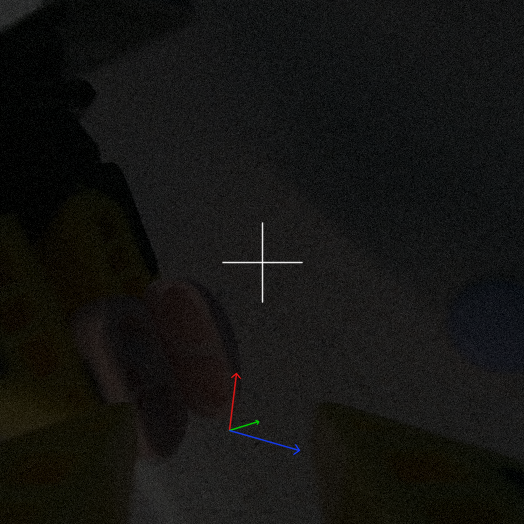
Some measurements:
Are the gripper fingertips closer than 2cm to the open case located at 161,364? No
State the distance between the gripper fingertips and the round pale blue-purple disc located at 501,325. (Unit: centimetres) 20
